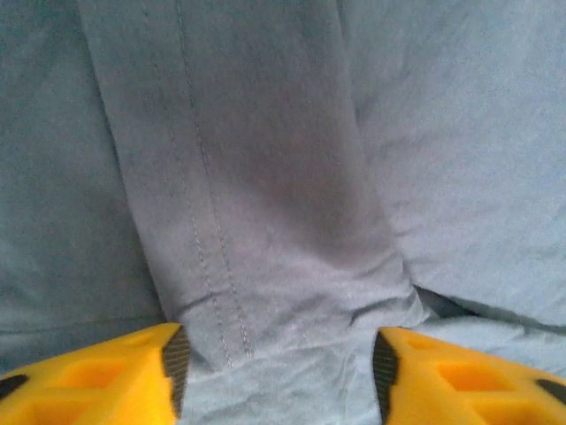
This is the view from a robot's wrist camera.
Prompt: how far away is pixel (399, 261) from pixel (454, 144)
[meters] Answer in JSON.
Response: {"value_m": 0.050}

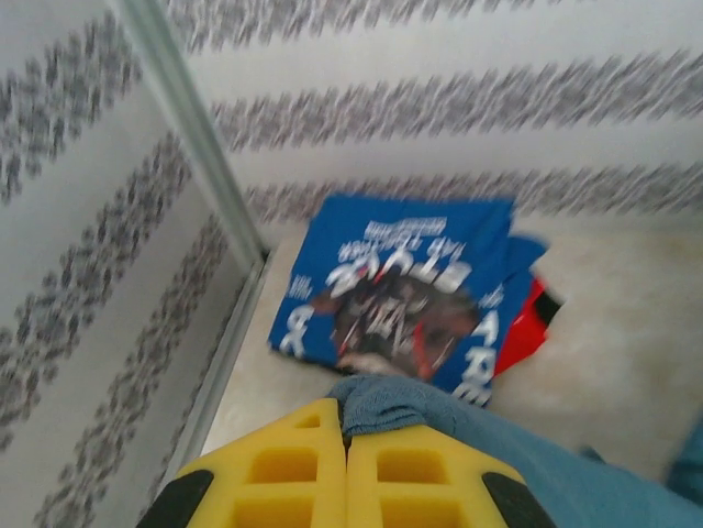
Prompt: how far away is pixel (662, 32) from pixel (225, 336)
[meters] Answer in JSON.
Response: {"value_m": 0.633}

